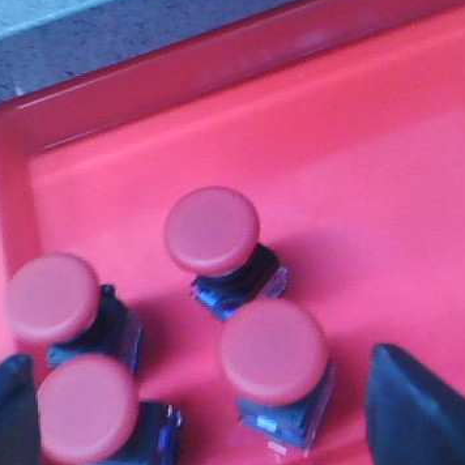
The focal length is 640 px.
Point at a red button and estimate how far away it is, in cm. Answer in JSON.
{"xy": [89, 404], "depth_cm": 22.1}
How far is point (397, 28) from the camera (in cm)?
37.8
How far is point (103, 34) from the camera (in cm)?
31.7
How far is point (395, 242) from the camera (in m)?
0.313
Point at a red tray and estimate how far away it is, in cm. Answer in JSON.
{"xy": [414, 120], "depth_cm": 34.6}
